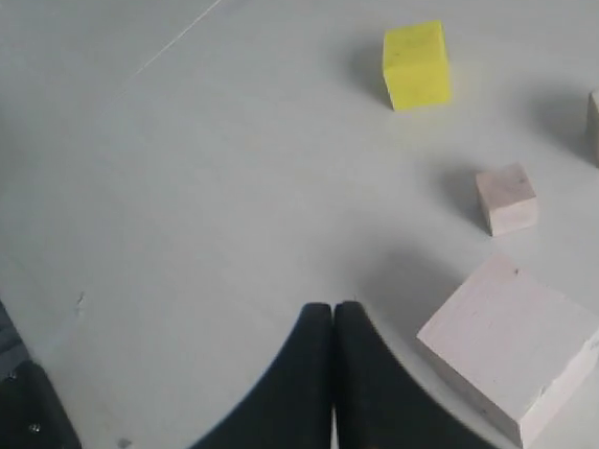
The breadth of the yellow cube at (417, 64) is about 7 cm.
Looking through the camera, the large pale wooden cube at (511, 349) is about 31 cm away.
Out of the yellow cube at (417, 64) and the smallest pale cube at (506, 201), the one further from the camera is the yellow cube.
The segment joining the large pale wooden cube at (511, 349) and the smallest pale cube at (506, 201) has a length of 14 cm.
